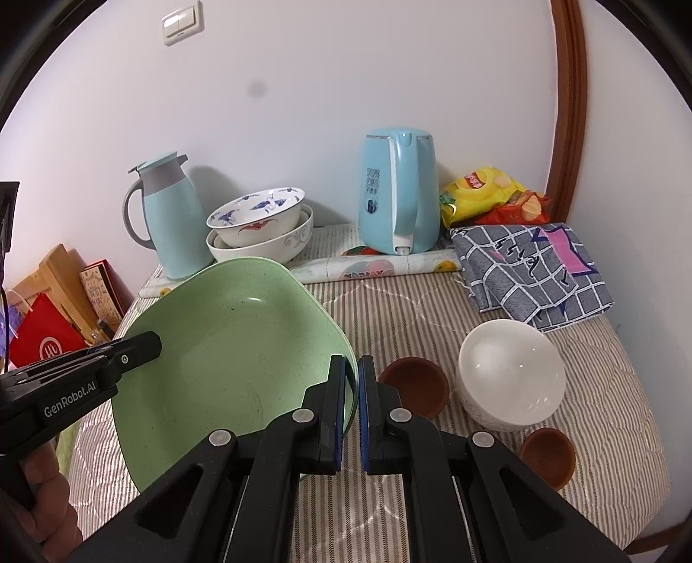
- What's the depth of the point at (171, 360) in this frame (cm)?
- ~14.5 centimeters
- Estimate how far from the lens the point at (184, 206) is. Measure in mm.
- ~402 millimeters
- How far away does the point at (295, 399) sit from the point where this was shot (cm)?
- ~13.3 centimeters
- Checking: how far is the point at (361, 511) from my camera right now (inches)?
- ~7.2 inches
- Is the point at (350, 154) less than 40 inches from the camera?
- yes
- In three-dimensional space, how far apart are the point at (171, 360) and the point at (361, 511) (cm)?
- ~20.5 centimeters
